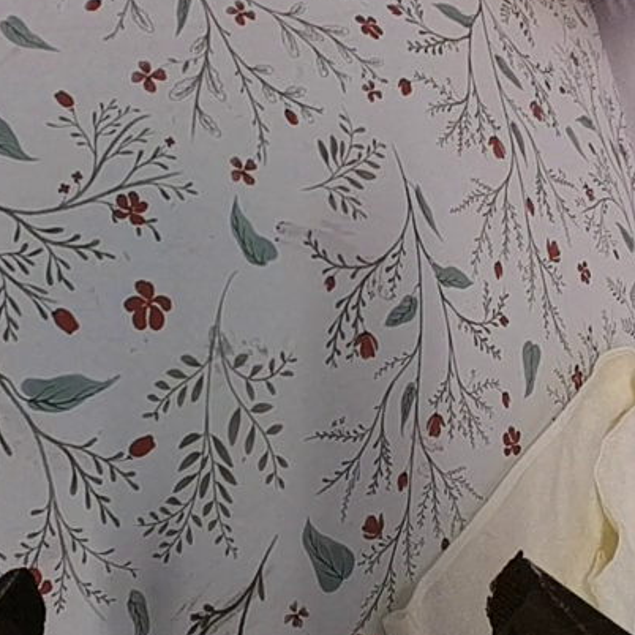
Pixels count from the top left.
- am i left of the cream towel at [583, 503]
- yes
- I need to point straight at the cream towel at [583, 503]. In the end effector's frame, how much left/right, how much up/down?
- The gripper should go 7.9 in to the right and 5.2 in down.
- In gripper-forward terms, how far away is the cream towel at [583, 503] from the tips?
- Close to 5.7 in.
